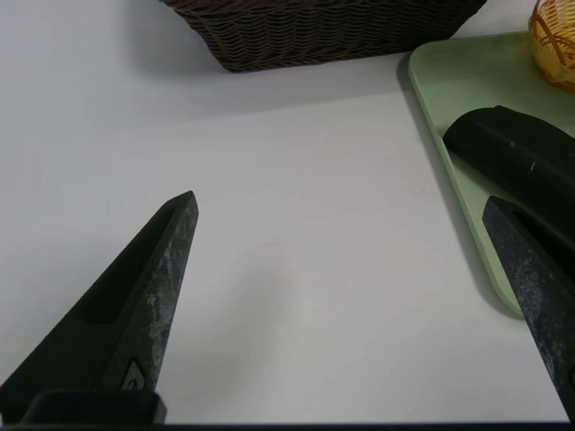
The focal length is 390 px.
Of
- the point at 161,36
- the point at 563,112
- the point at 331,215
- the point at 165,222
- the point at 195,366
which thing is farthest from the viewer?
the point at 161,36

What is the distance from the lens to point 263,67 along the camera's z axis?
36.1 centimetres

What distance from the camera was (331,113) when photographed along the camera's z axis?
0.340 meters

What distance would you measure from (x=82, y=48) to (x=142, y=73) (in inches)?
2.92

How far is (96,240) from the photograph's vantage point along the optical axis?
0.967 feet

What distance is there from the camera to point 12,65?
384 mm

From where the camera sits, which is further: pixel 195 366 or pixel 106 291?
pixel 195 366

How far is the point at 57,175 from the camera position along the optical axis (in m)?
0.324

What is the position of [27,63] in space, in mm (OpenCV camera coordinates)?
(-250, -146, 385)

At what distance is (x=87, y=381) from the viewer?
0.212ft

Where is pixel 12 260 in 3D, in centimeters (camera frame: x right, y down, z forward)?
(-20.0, 3.3, 29.1)

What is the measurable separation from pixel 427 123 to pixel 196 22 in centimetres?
20.4

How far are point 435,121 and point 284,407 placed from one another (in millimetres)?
256

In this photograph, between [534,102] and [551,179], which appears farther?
[534,102]

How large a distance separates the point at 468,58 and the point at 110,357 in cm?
39.9

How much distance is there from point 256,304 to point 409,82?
24.6 cm

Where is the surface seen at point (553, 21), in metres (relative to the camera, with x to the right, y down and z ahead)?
(0.247, -0.179, 0.341)

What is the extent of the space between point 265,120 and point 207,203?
93 millimetres

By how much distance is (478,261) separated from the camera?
273 millimetres

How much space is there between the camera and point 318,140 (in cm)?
32.7

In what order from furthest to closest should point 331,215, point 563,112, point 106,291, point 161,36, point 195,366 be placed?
point 161,36, point 563,112, point 331,215, point 195,366, point 106,291

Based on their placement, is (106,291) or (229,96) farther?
(229,96)

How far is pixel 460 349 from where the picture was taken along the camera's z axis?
0.246 meters
